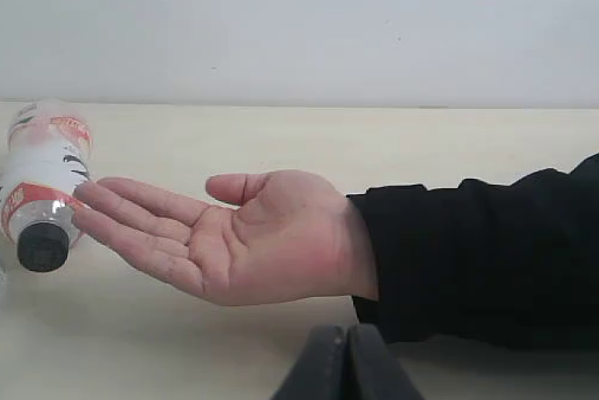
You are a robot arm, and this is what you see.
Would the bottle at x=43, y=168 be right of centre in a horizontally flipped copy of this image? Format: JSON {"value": "yes"}
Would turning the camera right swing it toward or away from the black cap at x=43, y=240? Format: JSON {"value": "away from"}
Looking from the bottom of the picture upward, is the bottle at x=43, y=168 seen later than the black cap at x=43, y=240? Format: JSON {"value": "yes"}
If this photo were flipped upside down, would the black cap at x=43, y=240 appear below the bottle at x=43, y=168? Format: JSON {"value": "no"}
